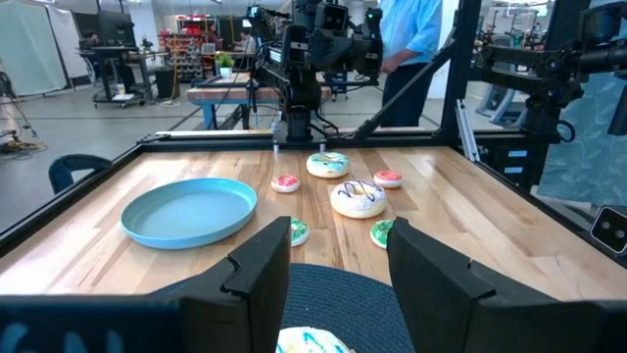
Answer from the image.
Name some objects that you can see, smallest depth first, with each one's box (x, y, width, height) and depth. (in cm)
1. dark round placemat: [282, 264, 132, 89]; 30.3 cm
2. white frosted donut: [330, 180, 56, 39]; 46.1 cm
3. blue plate: [121, 178, 136, 71]; 47.6 cm
4. white frosted donut: [271, 174, 29, 19]; 54.8 cm
5. white frosted donut: [373, 171, 30, 17]; 56.4 cm
6. dark blue chair: [49, 154, 64, 40]; 57.0 cm
7. white frosted donut: [307, 152, 43, 26]; 60.3 cm
8. computer monitor: [97, 10, 39, 37]; 424.9 cm
9. computer monitor: [72, 13, 28, 24]; 427.9 cm
10. computer monitor: [216, 16, 28, 34]; 429.9 cm

